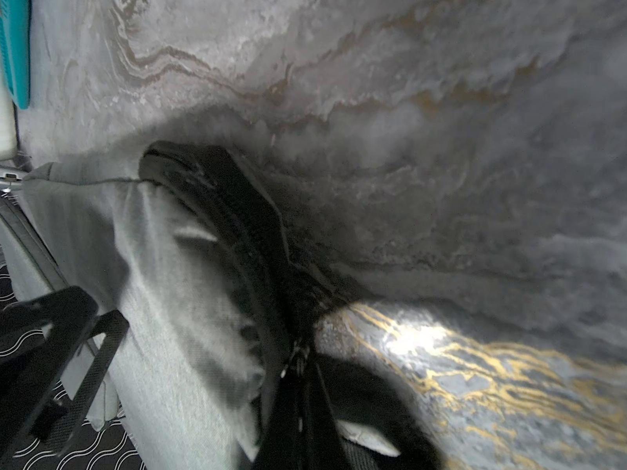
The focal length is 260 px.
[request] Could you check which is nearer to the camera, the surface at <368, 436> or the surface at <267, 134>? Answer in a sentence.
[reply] The surface at <368, 436> and the surface at <267, 134> differ in depth, and the closer of them is the surface at <267, 134>.
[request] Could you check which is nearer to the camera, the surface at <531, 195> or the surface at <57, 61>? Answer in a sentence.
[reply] The surface at <531, 195> and the surface at <57, 61> differ in depth, and the closer of them is the surface at <531, 195>.
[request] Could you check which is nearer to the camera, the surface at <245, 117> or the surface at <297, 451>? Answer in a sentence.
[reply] The surface at <245, 117> and the surface at <297, 451> differ in depth, and the closer of them is the surface at <297, 451>.
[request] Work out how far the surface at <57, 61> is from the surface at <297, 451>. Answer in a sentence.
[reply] Going straight from the surface at <57, 61> to the surface at <297, 451> covers 27.8 cm.
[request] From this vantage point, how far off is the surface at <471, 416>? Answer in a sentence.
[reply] The estimated depth of the surface at <471, 416> from the camera is 9.3 cm.
